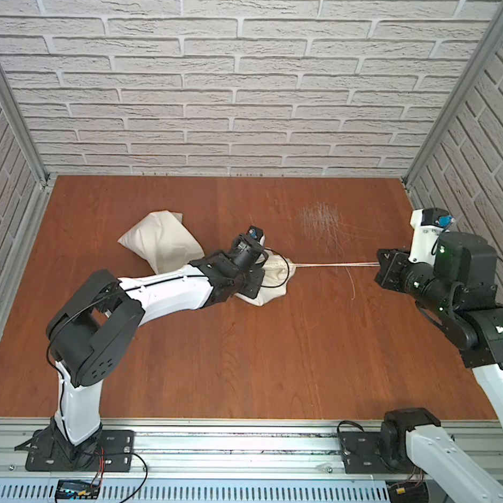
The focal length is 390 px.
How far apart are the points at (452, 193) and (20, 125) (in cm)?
121.5
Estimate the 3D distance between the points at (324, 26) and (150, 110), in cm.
48.8
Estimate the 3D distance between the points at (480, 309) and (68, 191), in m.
1.07
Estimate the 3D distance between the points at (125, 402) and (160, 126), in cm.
72.0
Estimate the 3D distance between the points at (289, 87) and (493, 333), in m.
0.75
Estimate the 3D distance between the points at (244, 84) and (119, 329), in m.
0.75
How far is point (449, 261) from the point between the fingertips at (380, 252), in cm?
20.6
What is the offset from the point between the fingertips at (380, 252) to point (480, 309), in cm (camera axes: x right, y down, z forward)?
3.5, 5.5, -21.4
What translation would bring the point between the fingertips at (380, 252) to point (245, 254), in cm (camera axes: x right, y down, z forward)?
-25.4, 0.5, 0.0
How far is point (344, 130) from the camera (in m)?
1.13
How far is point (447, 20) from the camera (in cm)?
89.0
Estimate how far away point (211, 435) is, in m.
0.79
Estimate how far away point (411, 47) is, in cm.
94.1
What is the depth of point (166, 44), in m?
0.93
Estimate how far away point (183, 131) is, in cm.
113.8
